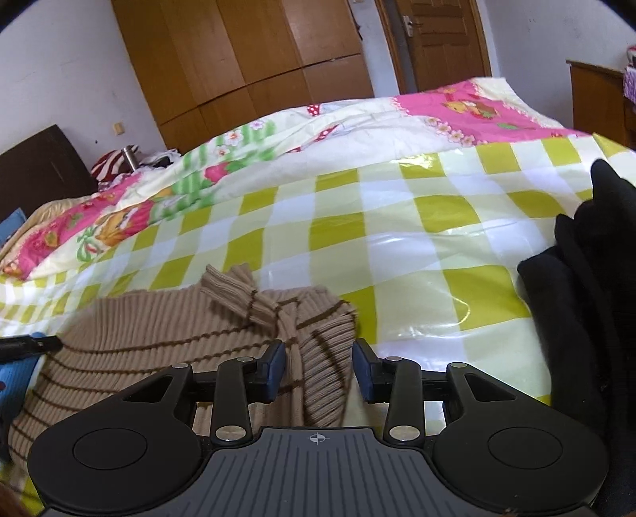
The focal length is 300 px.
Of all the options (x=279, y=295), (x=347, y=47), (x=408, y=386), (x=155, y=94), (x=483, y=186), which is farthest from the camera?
(x=155, y=94)

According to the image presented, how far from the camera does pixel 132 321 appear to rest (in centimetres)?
25.2

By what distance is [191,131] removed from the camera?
1902mm

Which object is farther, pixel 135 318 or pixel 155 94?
pixel 155 94

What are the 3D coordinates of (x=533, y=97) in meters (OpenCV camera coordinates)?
(1.572, -1.319, 1.457)

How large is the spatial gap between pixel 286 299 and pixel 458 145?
31.4cm

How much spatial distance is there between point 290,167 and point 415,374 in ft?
1.254

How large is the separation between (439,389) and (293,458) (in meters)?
0.055

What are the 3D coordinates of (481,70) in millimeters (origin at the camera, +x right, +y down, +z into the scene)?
(1359, -1730, 1770)

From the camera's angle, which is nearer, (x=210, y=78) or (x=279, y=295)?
(x=279, y=295)

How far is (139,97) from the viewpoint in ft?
5.406

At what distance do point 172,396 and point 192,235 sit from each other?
14.47 inches

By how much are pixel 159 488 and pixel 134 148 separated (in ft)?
6.075

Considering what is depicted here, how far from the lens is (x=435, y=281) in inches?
8.09

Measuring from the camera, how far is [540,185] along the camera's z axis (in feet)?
0.861

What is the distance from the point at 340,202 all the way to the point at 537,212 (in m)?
0.213

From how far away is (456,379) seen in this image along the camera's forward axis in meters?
0.077

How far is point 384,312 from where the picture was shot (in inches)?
8.00

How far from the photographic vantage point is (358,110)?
64.7 cm

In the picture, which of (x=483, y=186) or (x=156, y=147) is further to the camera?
(x=156, y=147)

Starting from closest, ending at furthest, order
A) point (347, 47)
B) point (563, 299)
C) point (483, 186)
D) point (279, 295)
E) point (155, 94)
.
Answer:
point (563, 299) → point (279, 295) → point (483, 186) → point (347, 47) → point (155, 94)

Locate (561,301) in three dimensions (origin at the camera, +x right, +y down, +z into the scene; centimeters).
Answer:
(14.4, 1.5, 13.4)

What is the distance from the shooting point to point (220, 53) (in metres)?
1.512
